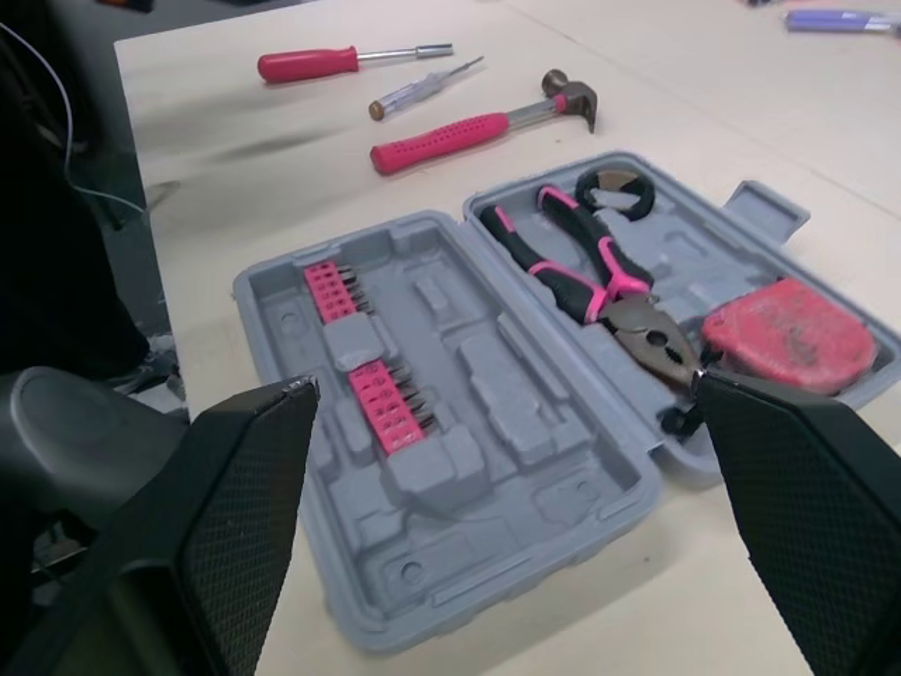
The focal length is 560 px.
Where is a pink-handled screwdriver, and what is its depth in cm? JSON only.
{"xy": [289, 66], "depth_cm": 47.7}
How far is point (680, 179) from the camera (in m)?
0.35
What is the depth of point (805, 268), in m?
0.26
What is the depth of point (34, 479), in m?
0.32
